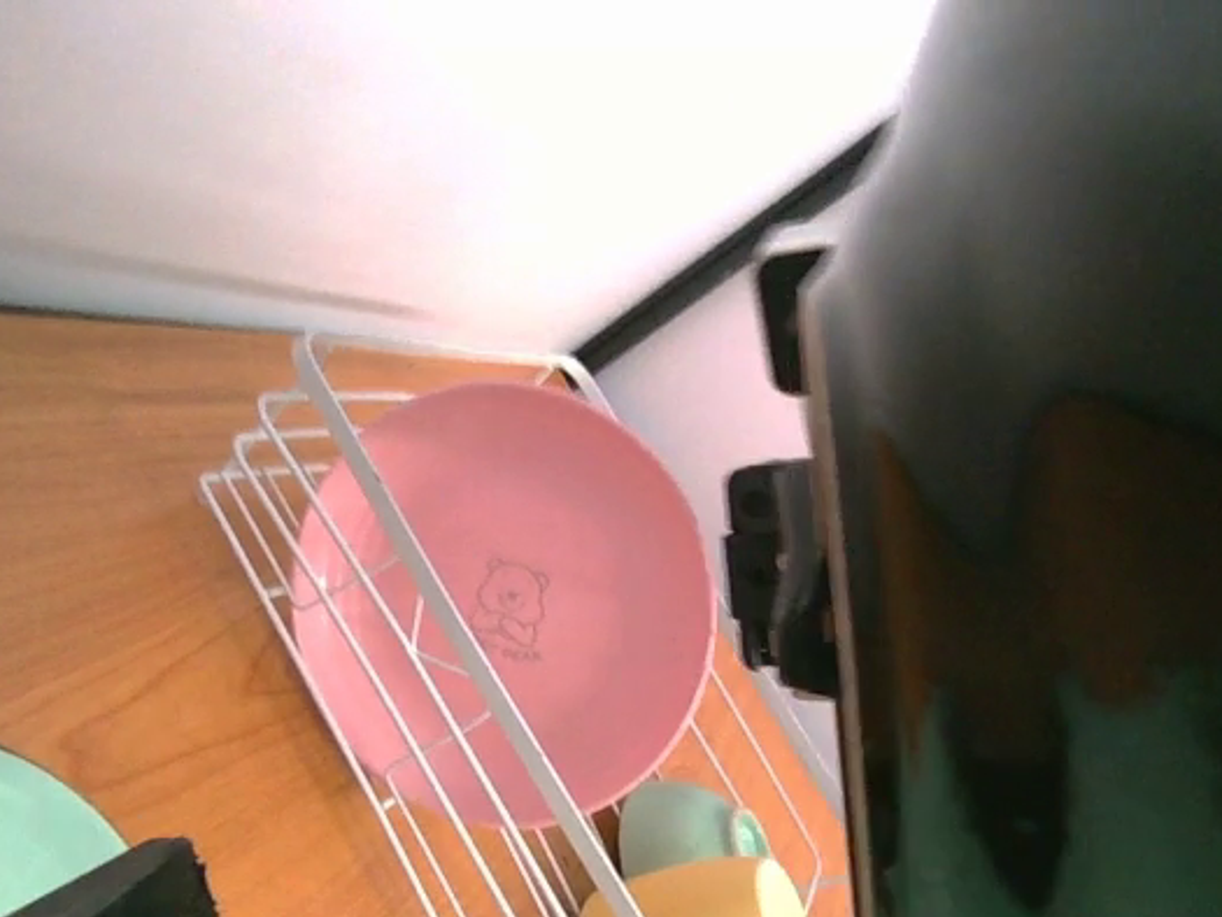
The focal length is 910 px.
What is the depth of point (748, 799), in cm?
77.8
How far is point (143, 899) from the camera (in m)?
0.082
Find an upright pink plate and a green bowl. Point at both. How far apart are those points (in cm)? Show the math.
Upright pink plate: pixel (517, 594), depth ≈ 42.3 cm
Green bowl: pixel (678, 822), depth ≈ 56.3 cm
Difference across the image ≈ 16.9 cm
Depth difference = 56.3 − 42.3 = 14.0 cm
Distance = √(difference across the image² + depth difference²) = √(16.9² + 14.0²) = 21.9 cm
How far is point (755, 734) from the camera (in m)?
0.864
